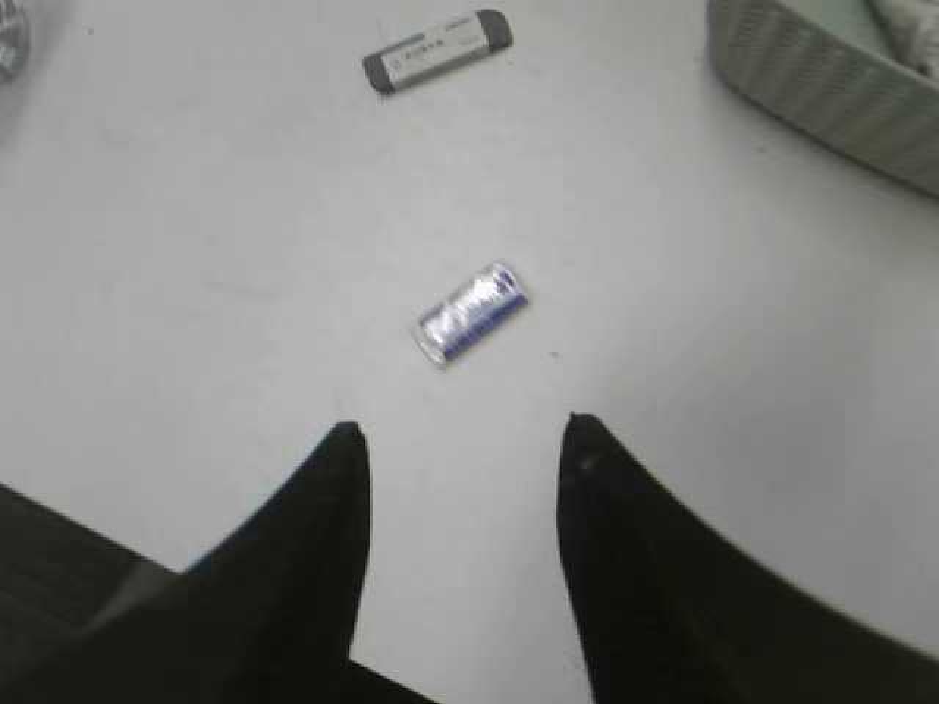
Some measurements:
What lateral offset separates the basket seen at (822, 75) from the gripper's fingertips? (in centimetres) Roughly is fine.
Right by 12 cm
would 7.3 cm of forward travel leave the gripper short of the blue eraser seen at (470, 311)
True or false?
True
Find: distance between gripper tips and the grey eraser seen at (437, 49). (in centimetres) Roughly is fine.
Approximately 24 cm
How far forward is the basket, measured from the fingertips along where the gripper points? (in centimetres) Roughly is fine.
Approximately 14 cm
